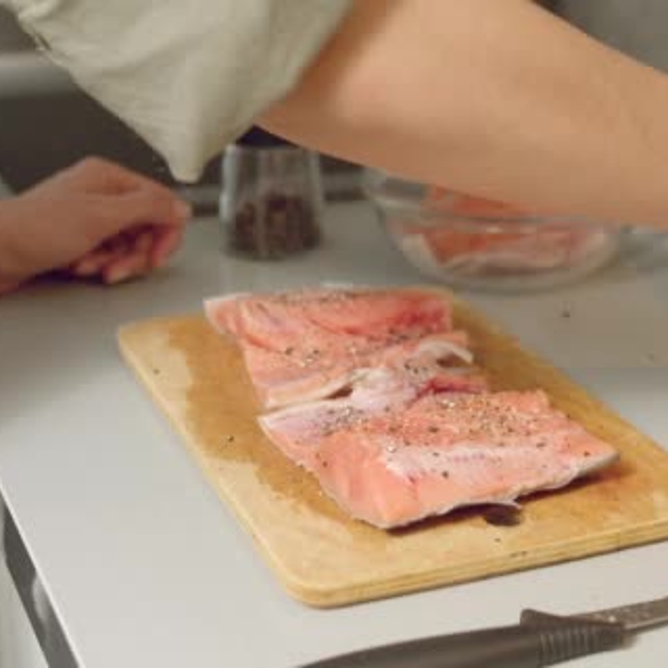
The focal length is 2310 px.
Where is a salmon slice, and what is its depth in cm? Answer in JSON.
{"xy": [454, 454], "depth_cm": 114.3}
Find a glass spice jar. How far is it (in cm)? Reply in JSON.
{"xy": [270, 197], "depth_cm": 148.5}
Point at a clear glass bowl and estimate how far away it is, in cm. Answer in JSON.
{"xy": [487, 239], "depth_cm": 143.7}
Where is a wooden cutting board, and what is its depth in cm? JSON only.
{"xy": [424, 545], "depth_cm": 109.9}
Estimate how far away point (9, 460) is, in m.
1.20
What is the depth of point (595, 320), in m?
1.40
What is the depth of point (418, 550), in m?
1.09
